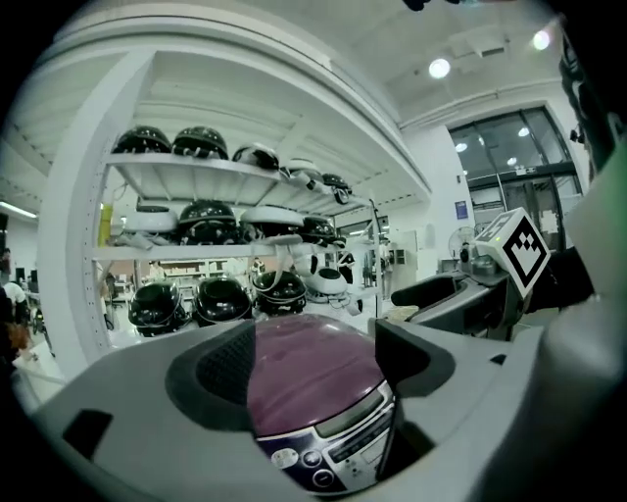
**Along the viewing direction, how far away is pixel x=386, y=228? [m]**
~4.624 meters

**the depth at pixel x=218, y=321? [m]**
~0.601 meters

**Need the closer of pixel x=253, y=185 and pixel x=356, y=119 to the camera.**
pixel x=253, y=185

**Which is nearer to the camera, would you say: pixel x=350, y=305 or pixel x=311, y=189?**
pixel x=311, y=189

